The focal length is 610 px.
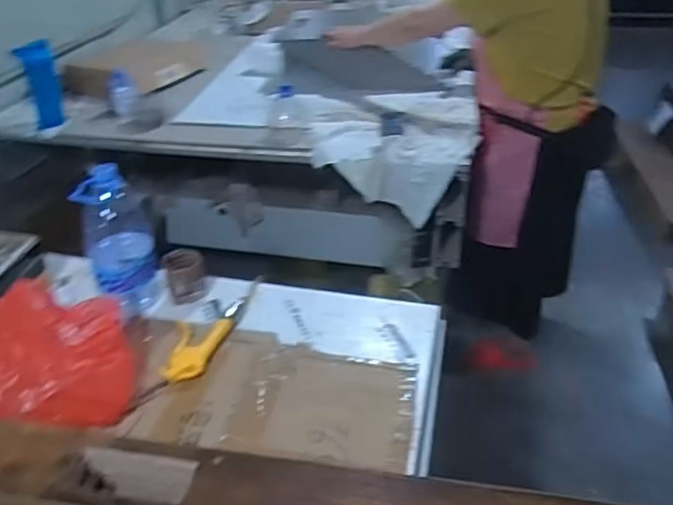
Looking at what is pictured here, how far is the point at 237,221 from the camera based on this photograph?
79.64 inches

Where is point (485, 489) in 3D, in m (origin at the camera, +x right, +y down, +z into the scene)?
(0.134, 0.214, 0.573)

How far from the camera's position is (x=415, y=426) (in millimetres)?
797

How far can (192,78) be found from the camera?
1897 millimetres

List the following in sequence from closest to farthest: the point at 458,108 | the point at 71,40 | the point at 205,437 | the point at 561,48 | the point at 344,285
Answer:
the point at 205,437, the point at 561,48, the point at 458,108, the point at 71,40, the point at 344,285

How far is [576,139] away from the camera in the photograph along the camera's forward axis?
5.430ft

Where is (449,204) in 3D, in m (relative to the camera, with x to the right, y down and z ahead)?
(0.273, -0.118, 1.486)

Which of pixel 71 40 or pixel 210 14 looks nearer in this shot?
pixel 71 40

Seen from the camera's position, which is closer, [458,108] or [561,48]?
[561,48]

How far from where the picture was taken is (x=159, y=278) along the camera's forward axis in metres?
1.03

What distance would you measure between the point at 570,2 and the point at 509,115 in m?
0.28

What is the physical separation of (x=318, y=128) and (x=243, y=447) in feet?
3.02

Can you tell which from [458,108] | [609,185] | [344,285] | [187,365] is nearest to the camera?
[187,365]

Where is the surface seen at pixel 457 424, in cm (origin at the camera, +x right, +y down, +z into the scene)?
(28.3, 40.2, 147.3)

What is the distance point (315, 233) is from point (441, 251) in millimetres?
674

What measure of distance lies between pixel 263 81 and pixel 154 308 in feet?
3.55

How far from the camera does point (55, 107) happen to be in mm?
1619

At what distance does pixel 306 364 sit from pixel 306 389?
1.98 inches

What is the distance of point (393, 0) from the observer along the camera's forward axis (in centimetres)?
257.7

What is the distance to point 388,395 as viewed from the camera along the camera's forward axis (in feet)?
2.69

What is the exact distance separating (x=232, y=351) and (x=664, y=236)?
7.213ft

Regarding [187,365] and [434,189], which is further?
[434,189]

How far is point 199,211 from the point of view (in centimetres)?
205.0
